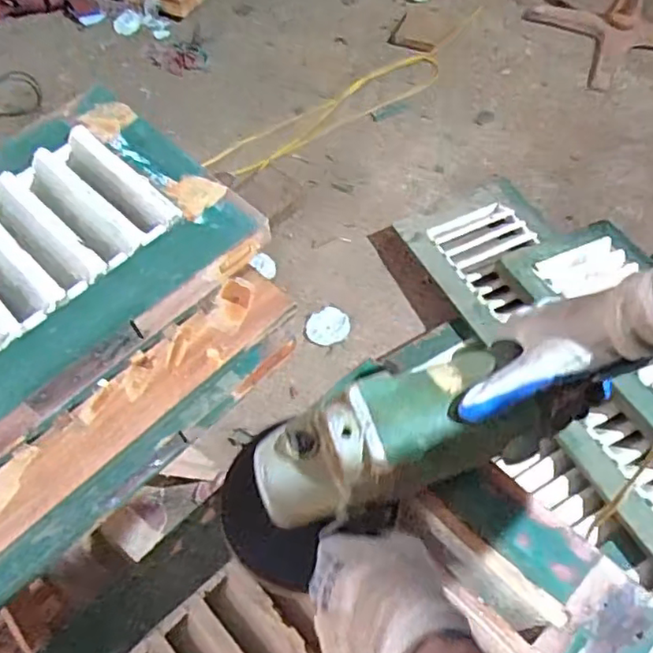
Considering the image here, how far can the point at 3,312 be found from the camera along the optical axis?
0.53 m

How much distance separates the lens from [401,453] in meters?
0.45

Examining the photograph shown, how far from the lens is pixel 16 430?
49.4cm

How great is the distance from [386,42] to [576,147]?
68.0 cm

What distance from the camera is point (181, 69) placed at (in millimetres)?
1895

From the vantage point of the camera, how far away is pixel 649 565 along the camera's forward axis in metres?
1.08

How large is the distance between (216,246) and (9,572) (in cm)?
33.8

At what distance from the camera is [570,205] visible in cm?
155.8

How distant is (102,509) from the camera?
58.1cm

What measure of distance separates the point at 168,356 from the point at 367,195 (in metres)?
1.10

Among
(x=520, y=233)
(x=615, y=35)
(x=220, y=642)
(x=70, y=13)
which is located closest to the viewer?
(x=220, y=642)

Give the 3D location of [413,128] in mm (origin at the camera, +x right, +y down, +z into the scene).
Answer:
(236, -536, 1713)

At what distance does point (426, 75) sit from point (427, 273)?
719 millimetres

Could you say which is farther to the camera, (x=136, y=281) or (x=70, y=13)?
(x=70, y=13)

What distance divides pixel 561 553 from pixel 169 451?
364 millimetres

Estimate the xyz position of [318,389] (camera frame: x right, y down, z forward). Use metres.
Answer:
(-0.018, 0.138, 1.390)

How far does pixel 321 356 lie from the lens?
141.6 centimetres

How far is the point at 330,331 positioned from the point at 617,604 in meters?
0.99

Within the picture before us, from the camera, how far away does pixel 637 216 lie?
153.6 centimetres

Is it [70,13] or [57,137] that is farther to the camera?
[70,13]

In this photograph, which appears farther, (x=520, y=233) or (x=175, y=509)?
(x=520, y=233)

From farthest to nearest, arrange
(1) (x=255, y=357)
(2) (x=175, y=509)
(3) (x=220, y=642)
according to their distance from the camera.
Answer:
(2) (x=175, y=509) > (1) (x=255, y=357) > (3) (x=220, y=642)

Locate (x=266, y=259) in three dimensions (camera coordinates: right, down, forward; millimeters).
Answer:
(-145, -164, 1535)
